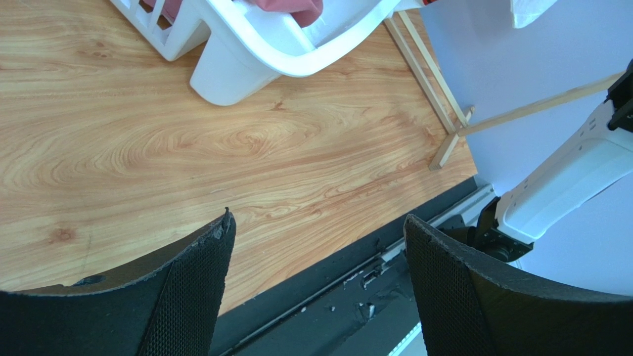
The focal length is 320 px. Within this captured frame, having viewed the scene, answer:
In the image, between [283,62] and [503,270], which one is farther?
[283,62]

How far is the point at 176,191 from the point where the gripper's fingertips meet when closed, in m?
0.214

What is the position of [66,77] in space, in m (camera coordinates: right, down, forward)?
(-0.220, -0.090, 0.274)

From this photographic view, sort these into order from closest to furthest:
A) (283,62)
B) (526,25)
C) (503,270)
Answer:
(503,270), (283,62), (526,25)

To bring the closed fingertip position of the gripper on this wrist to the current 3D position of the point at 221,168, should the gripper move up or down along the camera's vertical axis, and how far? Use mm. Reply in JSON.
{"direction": "up", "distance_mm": 32}

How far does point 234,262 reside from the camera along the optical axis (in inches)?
13.00

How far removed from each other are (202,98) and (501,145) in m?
0.668

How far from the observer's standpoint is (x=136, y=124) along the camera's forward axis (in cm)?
30.2

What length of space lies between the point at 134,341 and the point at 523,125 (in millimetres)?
800

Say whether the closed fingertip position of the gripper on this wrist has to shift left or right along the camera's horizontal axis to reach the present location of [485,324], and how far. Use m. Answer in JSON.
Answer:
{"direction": "right", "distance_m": 0.041}

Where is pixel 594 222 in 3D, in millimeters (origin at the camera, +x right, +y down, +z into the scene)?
(565, 85, 654)

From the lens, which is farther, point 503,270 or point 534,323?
point 503,270

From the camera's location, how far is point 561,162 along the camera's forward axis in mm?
355

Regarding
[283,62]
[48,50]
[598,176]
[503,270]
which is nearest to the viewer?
[503,270]

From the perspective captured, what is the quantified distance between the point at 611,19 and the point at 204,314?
30.17 inches

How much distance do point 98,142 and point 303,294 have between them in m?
0.262

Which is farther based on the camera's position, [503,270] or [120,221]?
[120,221]

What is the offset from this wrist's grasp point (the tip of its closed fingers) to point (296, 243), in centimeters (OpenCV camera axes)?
(-2.8, 5.6, 23.6)

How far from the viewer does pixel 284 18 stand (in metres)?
0.313

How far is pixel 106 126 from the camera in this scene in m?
0.285

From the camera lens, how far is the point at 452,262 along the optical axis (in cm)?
9.6

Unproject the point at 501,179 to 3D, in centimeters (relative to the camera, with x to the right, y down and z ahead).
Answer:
(43.3, -0.5, 76.5)

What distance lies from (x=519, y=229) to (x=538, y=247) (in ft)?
1.348

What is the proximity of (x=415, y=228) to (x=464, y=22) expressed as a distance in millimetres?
734

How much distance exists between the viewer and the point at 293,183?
1.321 feet

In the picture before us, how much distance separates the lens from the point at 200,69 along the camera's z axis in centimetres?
29.8

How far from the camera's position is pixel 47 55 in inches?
10.62
